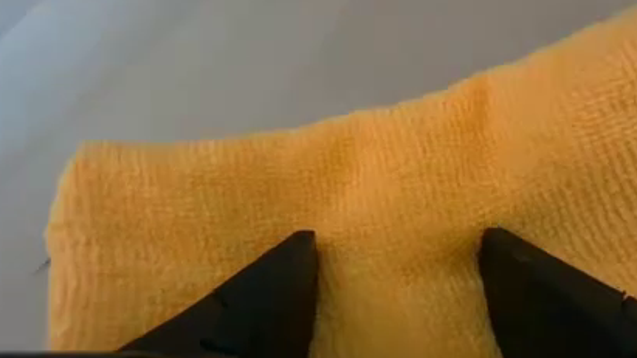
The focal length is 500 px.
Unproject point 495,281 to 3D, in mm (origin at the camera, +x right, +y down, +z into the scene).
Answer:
(34, 20, 96)

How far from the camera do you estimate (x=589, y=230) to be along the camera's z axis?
3.78 inches

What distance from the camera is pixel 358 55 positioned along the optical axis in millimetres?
136

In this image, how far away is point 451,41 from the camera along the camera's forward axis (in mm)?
134

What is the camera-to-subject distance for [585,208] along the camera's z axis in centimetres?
9.7

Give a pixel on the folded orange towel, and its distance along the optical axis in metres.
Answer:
(475, 216), 0.103 metres

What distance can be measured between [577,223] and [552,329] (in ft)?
0.104

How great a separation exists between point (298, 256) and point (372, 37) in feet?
0.238

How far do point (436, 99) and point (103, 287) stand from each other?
0.268ft

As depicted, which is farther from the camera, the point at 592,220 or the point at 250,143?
the point at 250,143

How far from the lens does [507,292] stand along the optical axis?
0.090 metres

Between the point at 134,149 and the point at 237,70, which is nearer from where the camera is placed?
the point at 134,149

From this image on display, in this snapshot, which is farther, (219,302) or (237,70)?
(237,70)

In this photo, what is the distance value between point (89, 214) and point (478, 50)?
0.102 m

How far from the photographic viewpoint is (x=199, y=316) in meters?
0.071

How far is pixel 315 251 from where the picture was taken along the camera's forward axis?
10.2 cm

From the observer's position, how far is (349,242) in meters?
0.105

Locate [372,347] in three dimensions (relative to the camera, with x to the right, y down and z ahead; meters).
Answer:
(0.010, 0.032, 0.095)
